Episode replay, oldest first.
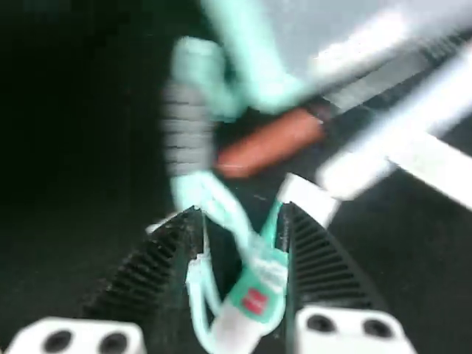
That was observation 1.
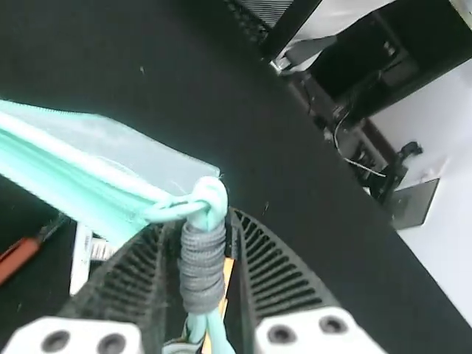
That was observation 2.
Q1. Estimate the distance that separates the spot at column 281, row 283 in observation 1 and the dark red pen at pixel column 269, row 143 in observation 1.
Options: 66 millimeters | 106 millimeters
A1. 66 millimeters

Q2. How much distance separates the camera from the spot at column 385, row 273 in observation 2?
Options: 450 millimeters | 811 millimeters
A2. 450 millimeters

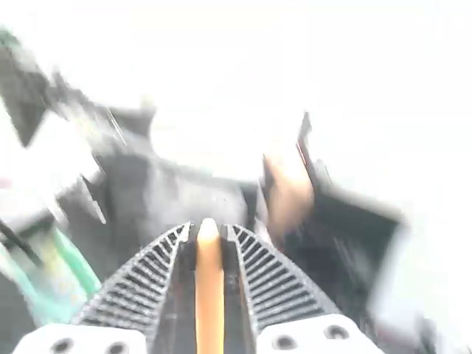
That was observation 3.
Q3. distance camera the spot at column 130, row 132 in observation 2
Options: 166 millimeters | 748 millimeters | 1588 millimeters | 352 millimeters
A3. 352 millimeters

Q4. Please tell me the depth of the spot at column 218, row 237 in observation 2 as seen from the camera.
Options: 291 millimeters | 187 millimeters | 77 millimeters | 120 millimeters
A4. 120 millimeters

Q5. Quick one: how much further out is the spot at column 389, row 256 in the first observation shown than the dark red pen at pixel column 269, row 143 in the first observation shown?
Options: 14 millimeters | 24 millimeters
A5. 24 millimeters

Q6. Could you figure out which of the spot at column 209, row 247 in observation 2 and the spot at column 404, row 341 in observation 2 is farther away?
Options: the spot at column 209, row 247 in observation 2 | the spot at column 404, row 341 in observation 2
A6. the spot at column 404, row 341 in observation 2

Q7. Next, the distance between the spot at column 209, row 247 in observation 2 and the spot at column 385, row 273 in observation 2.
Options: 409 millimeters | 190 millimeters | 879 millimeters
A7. 409 millimeters

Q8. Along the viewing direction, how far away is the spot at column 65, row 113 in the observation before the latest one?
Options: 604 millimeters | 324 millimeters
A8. 324 millimeters

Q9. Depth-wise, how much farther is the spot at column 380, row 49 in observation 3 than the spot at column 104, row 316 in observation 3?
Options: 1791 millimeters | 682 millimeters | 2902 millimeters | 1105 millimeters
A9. 682 millimeters

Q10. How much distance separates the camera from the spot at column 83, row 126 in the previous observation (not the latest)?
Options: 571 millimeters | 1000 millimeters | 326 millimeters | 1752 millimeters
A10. 326 millimeters

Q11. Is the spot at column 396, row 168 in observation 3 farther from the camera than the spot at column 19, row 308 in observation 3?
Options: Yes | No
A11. Yes

